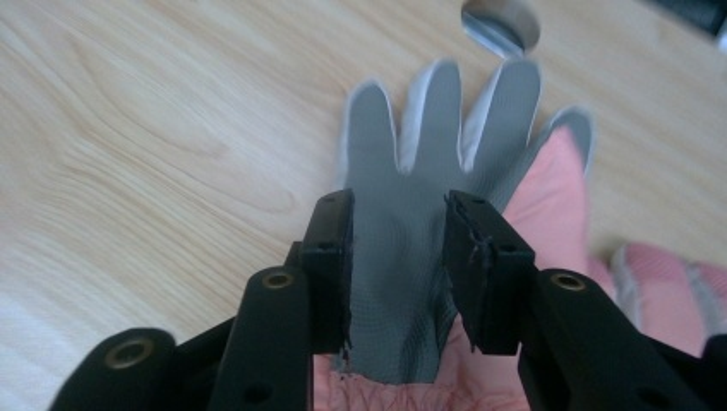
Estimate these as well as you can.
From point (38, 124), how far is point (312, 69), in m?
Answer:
0.126
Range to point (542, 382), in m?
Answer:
0.064
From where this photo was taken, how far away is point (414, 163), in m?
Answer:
0.150
